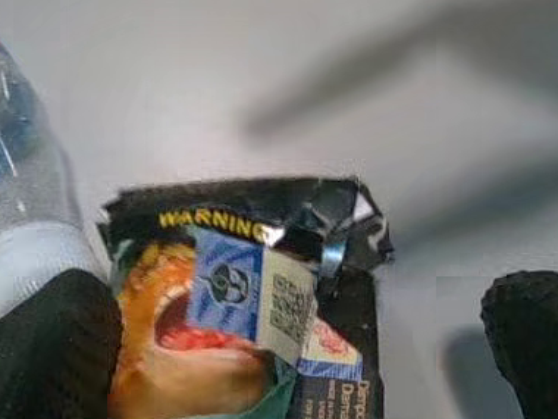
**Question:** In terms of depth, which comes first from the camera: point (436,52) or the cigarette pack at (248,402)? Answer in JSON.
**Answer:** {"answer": "cigarette pack at (248,402)"}

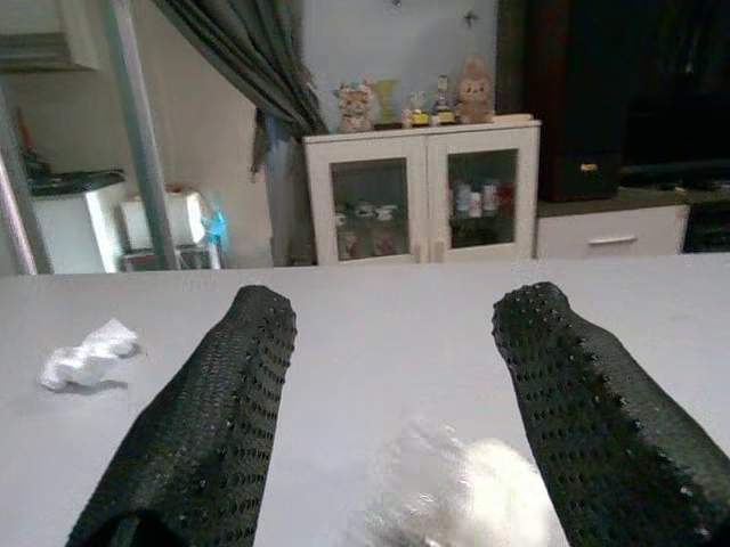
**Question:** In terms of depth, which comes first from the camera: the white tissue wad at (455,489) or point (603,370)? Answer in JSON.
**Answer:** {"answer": "point (603,370)"}

